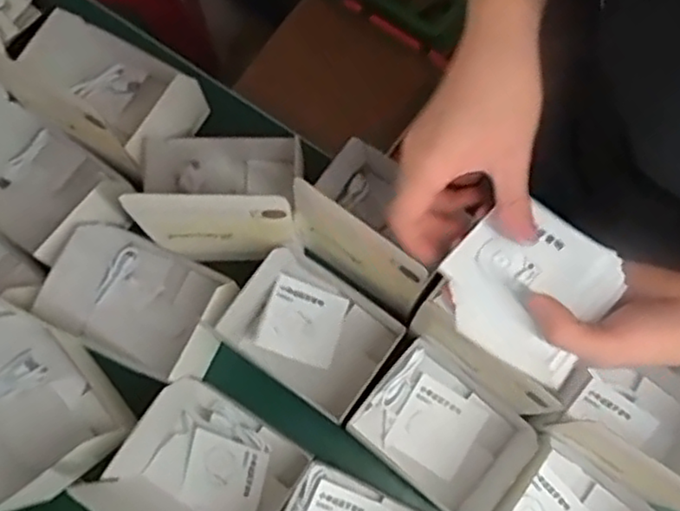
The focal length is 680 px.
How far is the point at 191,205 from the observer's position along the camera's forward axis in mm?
574

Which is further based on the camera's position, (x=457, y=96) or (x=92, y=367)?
(x=92, y=367)

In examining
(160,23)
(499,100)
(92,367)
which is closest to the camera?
(499,100)

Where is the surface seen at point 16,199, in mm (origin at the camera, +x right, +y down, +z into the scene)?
(-355, -60, 767)

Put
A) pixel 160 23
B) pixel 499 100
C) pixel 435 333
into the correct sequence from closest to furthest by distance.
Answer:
pixel 499 100 < pixel 435 333 < pixel 160 23

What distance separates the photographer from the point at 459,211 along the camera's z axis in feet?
1.631

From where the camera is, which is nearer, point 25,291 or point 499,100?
point 499,100

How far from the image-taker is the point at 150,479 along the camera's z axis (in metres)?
0.704

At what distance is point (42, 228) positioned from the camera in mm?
773

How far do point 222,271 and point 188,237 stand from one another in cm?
9.0

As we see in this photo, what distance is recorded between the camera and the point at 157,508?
0.692m

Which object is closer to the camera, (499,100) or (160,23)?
(499,100)

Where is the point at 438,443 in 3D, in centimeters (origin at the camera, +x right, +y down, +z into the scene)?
(10.3, 19.6, 69.1)

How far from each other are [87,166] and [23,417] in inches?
11.01

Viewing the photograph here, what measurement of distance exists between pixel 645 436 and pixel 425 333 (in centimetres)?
25.4

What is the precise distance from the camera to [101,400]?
702 mm

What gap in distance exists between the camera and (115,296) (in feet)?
2.422

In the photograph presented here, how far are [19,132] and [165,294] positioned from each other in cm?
23.3

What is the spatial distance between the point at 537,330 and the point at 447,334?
0.211m

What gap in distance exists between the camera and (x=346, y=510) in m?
0.668

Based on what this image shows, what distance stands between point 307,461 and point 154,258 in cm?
27.6

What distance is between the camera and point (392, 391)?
704mm

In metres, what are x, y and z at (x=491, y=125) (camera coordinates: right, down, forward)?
(0.096, -0.081, 0.424)
